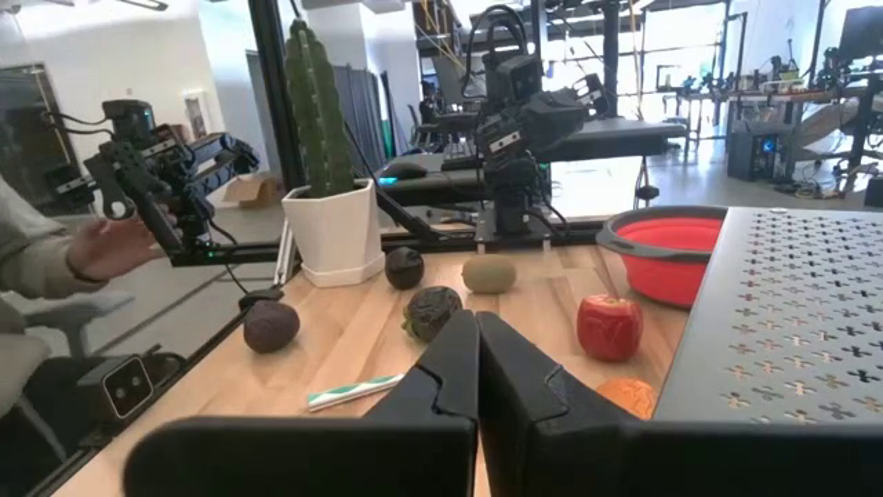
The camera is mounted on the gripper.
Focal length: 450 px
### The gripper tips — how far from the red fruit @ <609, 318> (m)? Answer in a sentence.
The red fruit @ <609, 318> sits 0.332 meters from the gripper's fingertips.

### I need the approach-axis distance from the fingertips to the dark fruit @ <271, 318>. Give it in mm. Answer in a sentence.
Counting only the direction the gripper points, the dark fruit @ <271, 318> is ahead of the jaw tips by 336 millimeters.

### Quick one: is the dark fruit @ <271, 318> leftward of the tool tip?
Yes

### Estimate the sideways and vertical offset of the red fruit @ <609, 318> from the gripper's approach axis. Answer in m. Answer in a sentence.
In the gripper's frame, pointing the fingers straight at the red fruit @ <609, 318> calls for a shift of 0.144 meters right and 0.143 meters down.

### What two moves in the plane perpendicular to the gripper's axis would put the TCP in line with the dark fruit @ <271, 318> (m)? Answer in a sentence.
The sideways and vertical offset from the gripper's axis to the dark fruit @ <271, 318> is 0.194 meters left and 0.184 meters down.

